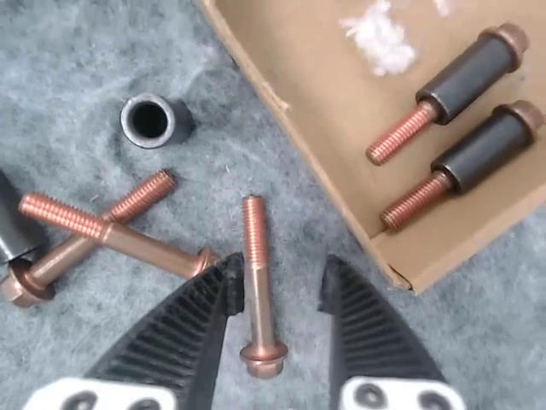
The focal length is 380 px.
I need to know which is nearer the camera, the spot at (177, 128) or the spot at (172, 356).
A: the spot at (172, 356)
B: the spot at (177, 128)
A
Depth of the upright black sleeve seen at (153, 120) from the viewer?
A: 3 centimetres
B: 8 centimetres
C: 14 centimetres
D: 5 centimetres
C
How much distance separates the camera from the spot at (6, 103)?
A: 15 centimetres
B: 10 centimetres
A
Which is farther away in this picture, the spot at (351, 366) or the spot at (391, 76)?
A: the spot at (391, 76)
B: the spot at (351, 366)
A
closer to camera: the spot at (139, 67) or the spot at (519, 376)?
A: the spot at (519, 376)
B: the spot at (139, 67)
B
